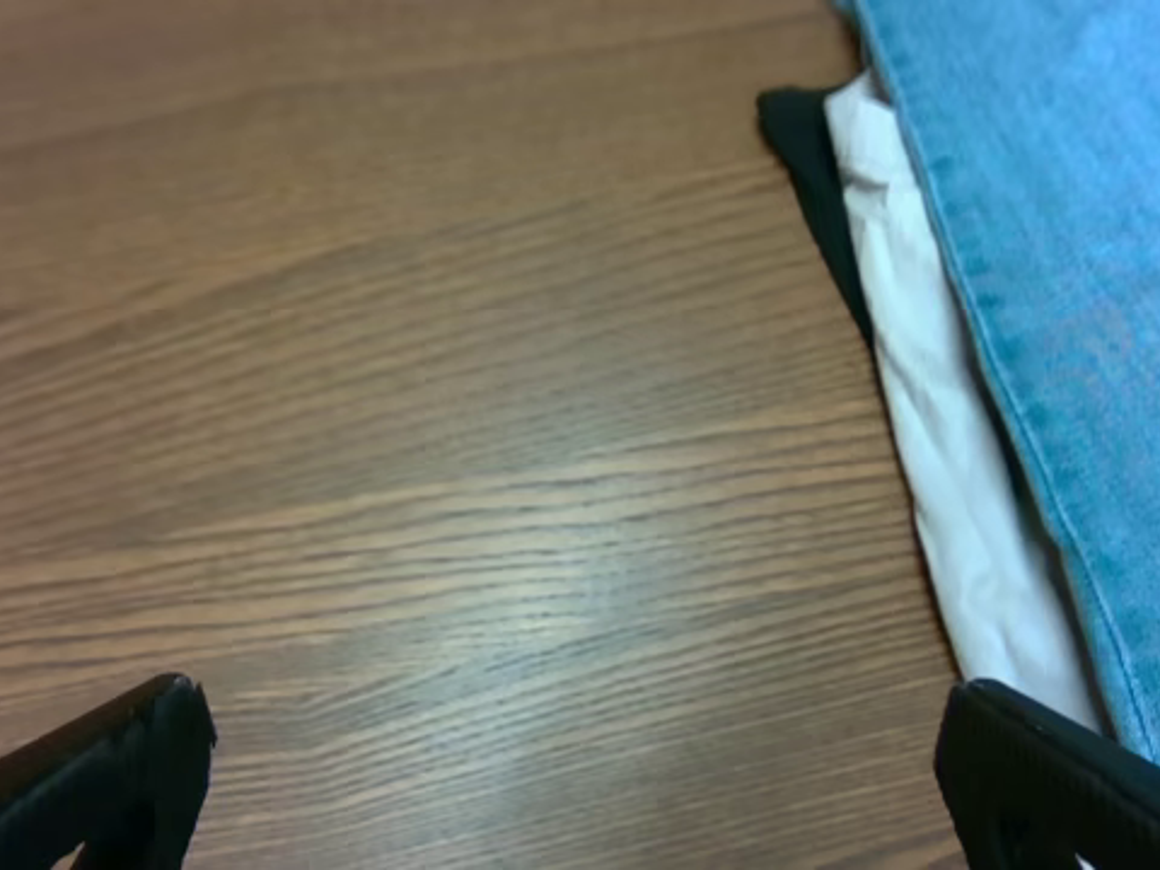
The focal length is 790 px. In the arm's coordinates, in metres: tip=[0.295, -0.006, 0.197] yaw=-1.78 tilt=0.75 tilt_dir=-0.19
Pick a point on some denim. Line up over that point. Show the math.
Denim: at (1129, 129)
Spot straight below the gripper: (581, 700)
Offset right in the picture ≈ 0.203 m
Offset up in the picture ≈ 0.205 m
Picture right, in the arm's axes = (cos(yaw), sin(yaw)) = (cos(-1.78), sin(-1.78)) = (-0.208, -0.978)
Picture up, in the arm's axes = (-sin(yaw), cos(yaw)) = (0.978, -0.208)
Move = offset right × picture right + offset up × picture up = 0.203 × (-0.208, -0.978) + 0.205 × (0.978, -0.208) = (0.158, -0.241) m
Goal = tip + move = (0.295, -0.006) + (0.158, -0.241) = (0.453, -0.247) m
Distance to move = √(0.158² + (-0.241)²) = 0.288 m
Already lined up (within 0.02 m)? 0.288 ≥ 0.02, so no
